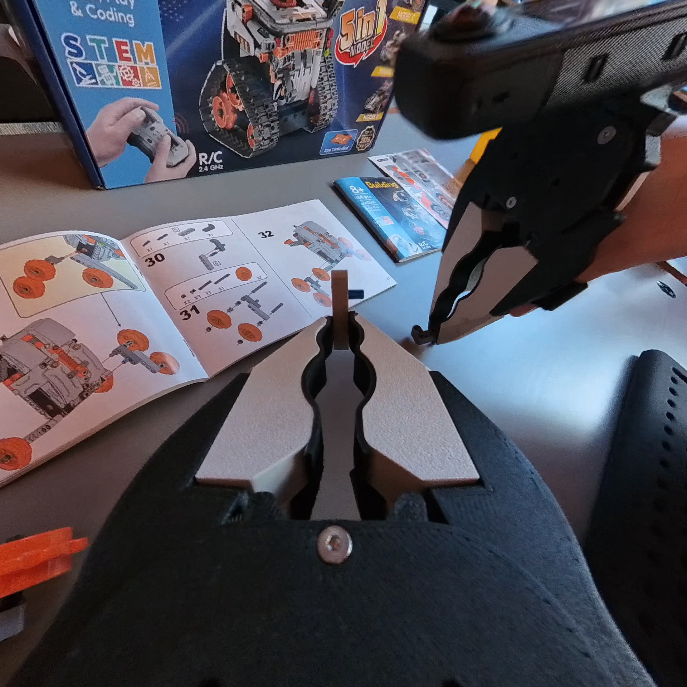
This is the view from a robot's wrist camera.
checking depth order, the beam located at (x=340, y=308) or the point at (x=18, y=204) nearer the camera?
the beam located at (x=340, y=308)

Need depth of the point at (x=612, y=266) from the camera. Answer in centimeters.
15.6 cm

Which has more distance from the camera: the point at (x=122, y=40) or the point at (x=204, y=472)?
the point at (x=122, y=40)

